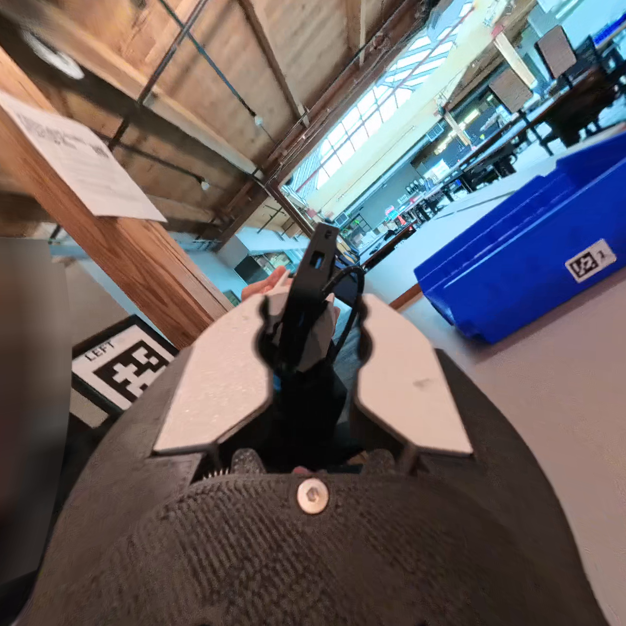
Prompt: which one is more distant the wooden post at (128, 257) or pixel (401, 393)
Tell me briefly.
Response: The wooden post at (128, 257), I'd say.

Prompt: Which of the desk at (542, 372) and the blue bin at (528, 257) is at the front, depth-wise? Answer in a sentence.
Response: The desk is closest.

Prompt: Nearer to camera: pixel (82, 430), or pixel (501, 166)? Answer in a sentence.
Response: Pixel (82, 430) is the nearer one.

Prompt: Who is nearer to the camera, pixel (146, 6) or pixel (74, 467)? Answer in a sentence.
Response: Pixel (74, 467) sits closer.

Prompt: Pixel (500, 381) is how far from the camera? A rough figure will do. Answer in a sentence.
Response: Its depth is about 28 centimeters.

Prompt: Tell me the distance from the viewpoint to pixel (341, 425). A rough figure will do. Tell me briefly.
Response: Around 46 centimeters.

